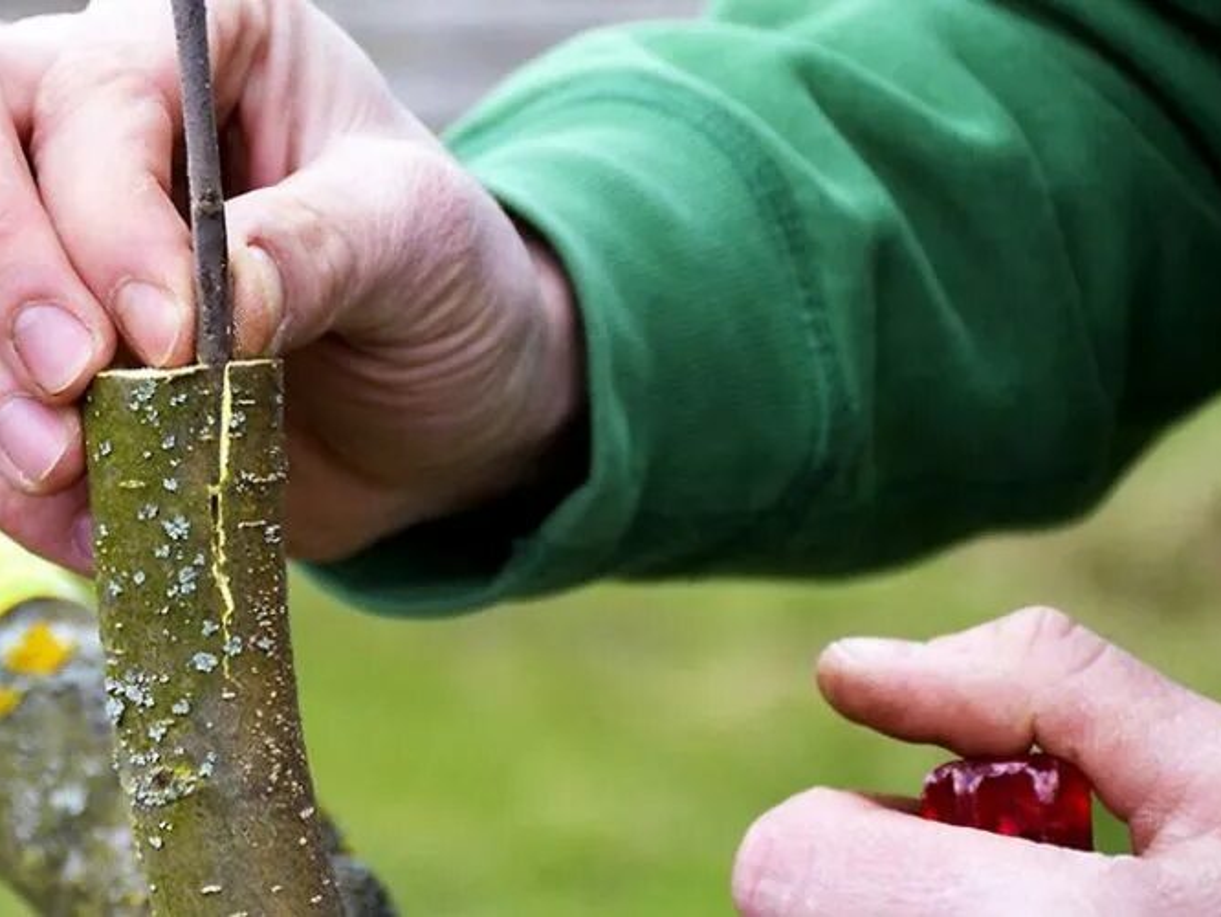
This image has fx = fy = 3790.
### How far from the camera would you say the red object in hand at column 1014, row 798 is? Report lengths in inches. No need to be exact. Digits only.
27

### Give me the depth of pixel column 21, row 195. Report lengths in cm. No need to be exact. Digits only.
75

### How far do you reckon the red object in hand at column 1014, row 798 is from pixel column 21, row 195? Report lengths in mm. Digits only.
224

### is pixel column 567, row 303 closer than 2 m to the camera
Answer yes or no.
yes

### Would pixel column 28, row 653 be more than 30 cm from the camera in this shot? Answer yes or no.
yes

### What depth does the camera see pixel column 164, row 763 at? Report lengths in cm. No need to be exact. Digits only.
68

